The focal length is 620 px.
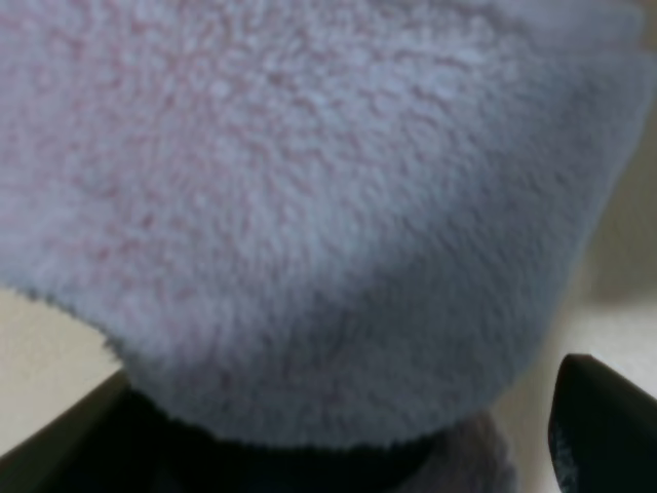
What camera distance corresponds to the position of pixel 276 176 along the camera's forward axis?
0.06 m

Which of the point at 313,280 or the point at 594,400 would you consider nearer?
the point at 313,280

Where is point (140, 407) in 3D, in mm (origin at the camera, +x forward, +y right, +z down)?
(96, -29, 25)

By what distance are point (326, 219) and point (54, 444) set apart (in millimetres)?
47

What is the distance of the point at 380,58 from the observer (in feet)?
0.20

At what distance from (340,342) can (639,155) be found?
3.91 inches

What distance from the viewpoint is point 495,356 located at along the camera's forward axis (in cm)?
8.3

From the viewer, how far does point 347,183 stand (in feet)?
0.20

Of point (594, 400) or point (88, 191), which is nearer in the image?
point (88, 191)

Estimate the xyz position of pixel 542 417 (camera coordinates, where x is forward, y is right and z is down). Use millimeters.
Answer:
(169, 57, 47)

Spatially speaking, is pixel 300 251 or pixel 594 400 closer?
pixel 300 251

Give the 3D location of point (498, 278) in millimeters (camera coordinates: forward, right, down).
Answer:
(76, 21, 4)

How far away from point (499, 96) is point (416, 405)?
1.56 inches

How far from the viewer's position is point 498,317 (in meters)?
0.08

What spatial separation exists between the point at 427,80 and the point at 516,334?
3.8 cm

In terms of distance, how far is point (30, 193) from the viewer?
6.2cm

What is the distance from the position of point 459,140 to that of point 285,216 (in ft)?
0.07

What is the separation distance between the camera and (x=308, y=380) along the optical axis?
0.07 m

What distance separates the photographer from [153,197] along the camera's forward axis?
0.06 m

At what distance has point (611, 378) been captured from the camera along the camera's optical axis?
94 millimetres

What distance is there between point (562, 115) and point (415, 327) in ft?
0.10
